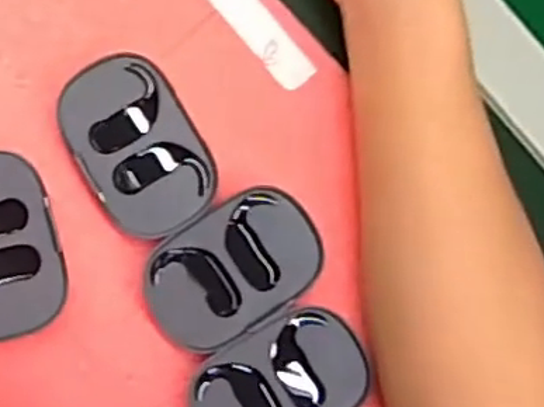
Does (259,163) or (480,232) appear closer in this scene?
(480,232)

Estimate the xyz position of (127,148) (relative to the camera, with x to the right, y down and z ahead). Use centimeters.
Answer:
(-7.0, -2.7, 39.4)

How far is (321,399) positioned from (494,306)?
0.291 ft

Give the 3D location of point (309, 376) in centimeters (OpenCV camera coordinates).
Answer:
(1.6, 8.3, 40.5)

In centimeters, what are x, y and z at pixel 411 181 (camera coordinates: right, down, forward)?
(5.9, -1.0, 39.2)

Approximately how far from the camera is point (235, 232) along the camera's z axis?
16.03 inches

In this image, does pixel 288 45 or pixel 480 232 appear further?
pixel 288 45

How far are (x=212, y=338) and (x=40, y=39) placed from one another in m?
0.170

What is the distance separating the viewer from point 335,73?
431 mm

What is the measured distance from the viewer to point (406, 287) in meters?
0.395

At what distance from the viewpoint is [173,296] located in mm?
390

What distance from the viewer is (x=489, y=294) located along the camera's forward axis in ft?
1.248

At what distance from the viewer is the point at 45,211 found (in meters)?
0.374

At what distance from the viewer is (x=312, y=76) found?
43.2 centimetres

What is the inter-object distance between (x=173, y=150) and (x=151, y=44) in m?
0.057

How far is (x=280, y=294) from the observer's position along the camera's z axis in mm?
405

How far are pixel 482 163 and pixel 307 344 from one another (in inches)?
4.50

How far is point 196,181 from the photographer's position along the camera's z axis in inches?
15.69

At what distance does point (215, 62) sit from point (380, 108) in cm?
8.4

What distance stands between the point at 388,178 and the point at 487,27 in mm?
142
